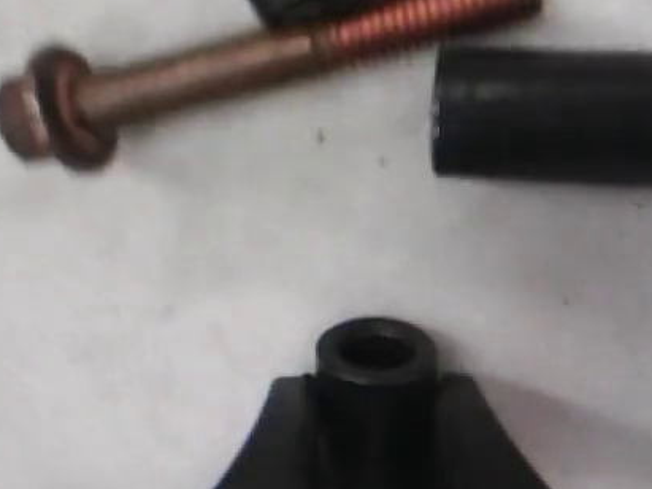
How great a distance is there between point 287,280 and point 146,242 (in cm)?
2.4

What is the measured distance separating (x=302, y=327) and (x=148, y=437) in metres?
0.039

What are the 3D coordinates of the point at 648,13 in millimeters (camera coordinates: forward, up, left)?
(103, 32, -44)

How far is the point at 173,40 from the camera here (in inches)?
4.61

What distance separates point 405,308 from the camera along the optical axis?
0.414ft

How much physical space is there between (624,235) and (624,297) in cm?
1.0

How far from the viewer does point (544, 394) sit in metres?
0.127

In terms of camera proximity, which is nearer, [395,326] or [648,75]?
[648,75]

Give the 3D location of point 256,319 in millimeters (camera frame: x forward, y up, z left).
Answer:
(133, -13, 12)

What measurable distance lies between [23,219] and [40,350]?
0.082 ft

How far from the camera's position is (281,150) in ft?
0.393

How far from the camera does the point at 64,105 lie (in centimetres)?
10.9

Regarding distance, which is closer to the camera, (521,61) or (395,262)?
(521,61)

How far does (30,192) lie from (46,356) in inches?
1.23

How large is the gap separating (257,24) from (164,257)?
43mm

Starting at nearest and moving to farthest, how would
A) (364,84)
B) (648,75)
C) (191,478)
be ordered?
(648,75)
(364,84)
(191,478)

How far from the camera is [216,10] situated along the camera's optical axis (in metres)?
0.114

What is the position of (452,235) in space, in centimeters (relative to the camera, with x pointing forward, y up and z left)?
(12.0, 0.1, -2.0)

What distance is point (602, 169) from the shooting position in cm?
9.7

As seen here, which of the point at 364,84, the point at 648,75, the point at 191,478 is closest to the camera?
the point at 648,75

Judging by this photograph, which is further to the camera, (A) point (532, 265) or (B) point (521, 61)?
(A) point (532, 265)

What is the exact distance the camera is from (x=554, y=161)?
0.318 ft

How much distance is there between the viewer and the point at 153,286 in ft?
0.440
